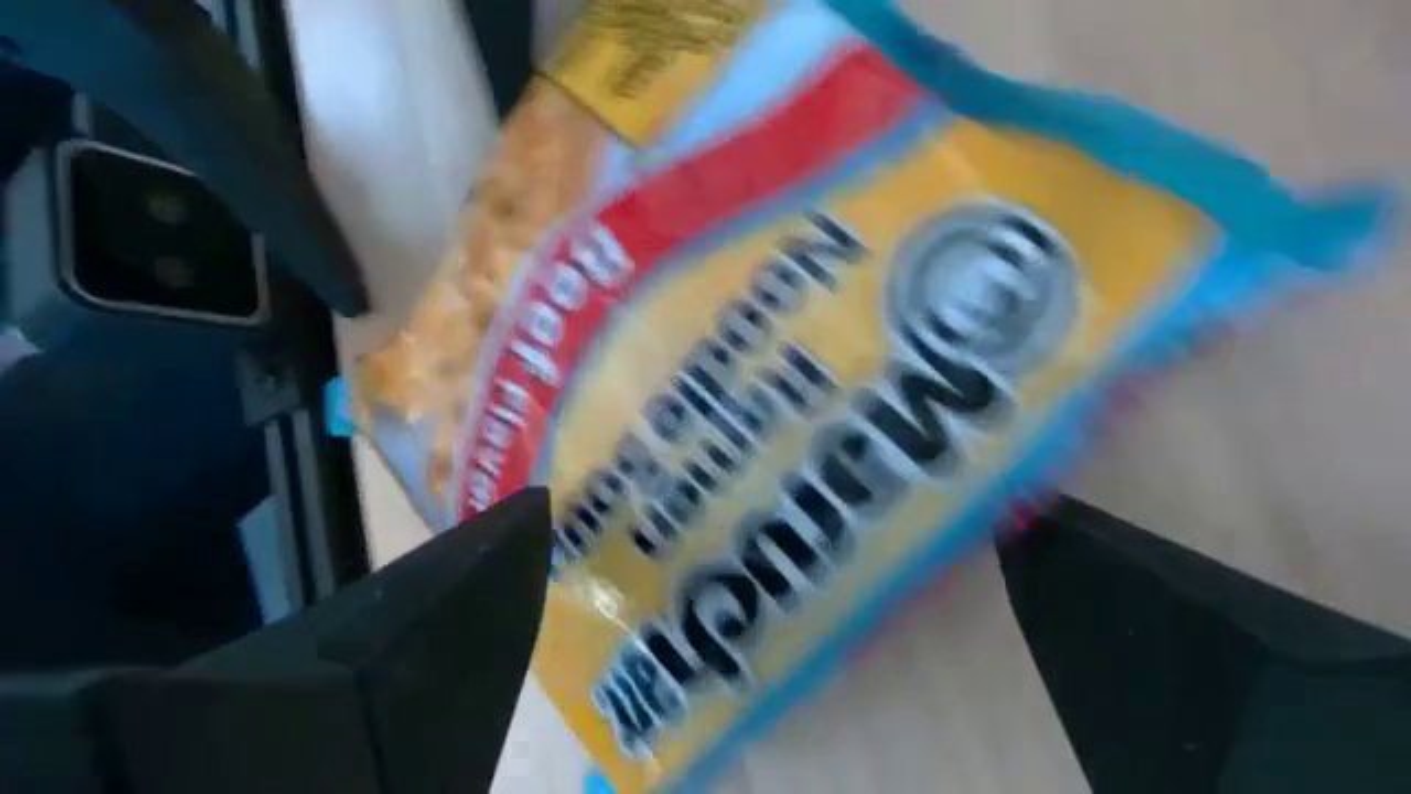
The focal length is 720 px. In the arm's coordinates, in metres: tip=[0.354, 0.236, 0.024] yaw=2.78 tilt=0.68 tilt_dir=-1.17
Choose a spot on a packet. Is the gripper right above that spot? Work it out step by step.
Packet: pixel (830, 252)
Where the gripper would land: (771, 521)
Offset right in the picture ≈ 0.016 m
Offset up in the picture ≈ 0.035 m
Picture right, in the arm's axes = (cos(yaw), sin(yaw)) = (cos(2.78), sin(2.78)) = (-0.935, 0.354)
Picture up, in the arm's axes = (-sin(yaw), cos(yaw)) = (-0.354, -0.935)
Move = offset right * picture right + offset up * picture up = 0.016 * (-0.935, 0.354) + 0.035 * (-0.354, -0.935) = (-0.027, -0.027) m
Target = tip + move = (0.354, 0.236) + (-0.027, -0.027) = (0.327, 0.209) m
Distance to move = sqrt((-0.027)^2 + (-0.027)^2) = 0.038 m
Lined up (within 0.02 m)? 0.038 >= 0.02, so no
